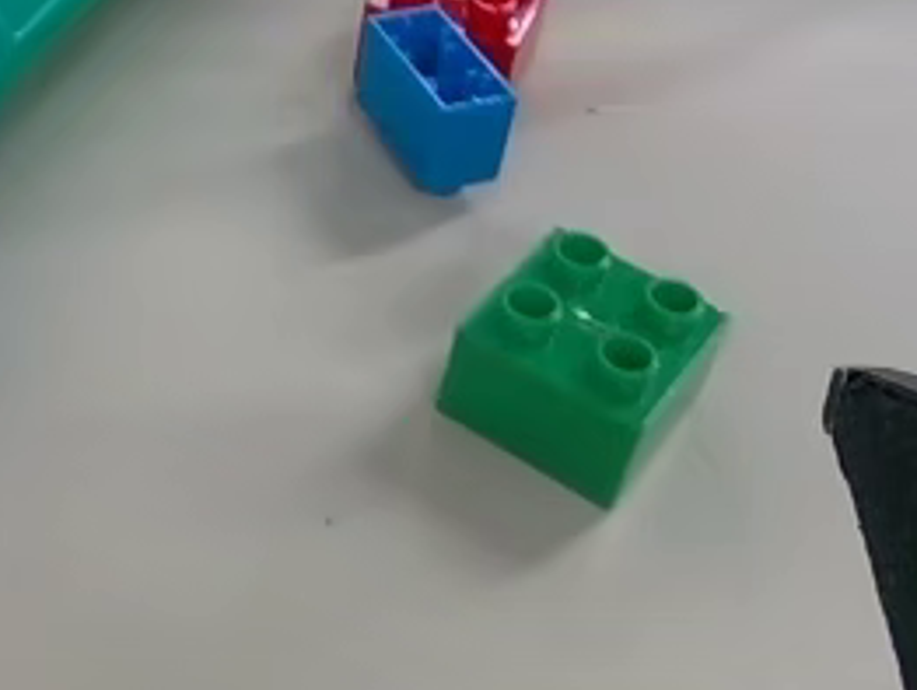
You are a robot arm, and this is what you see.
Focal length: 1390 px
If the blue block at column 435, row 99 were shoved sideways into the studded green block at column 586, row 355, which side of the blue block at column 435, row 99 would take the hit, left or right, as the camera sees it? Right
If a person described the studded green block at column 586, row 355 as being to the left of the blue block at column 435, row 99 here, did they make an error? Yes
